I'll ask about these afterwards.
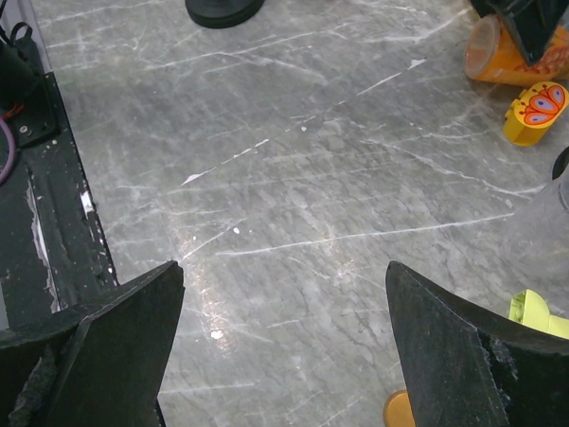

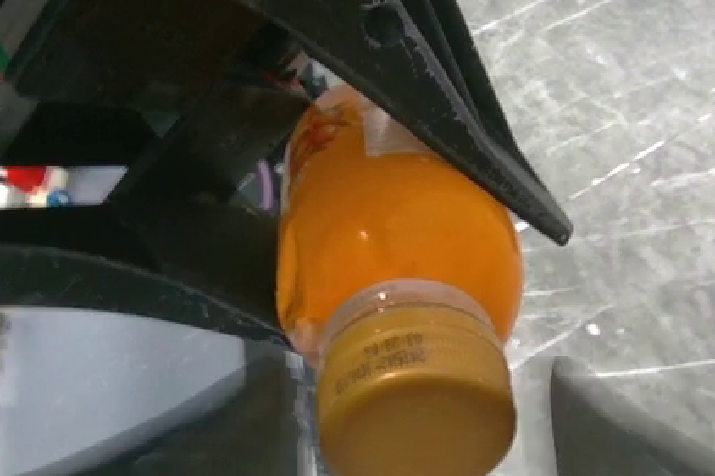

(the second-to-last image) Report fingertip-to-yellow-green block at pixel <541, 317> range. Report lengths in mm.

Close to 256mm.

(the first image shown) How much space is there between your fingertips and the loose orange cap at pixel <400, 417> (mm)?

About 224mm straight-line.

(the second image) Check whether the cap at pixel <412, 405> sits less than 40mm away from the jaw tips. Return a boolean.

True

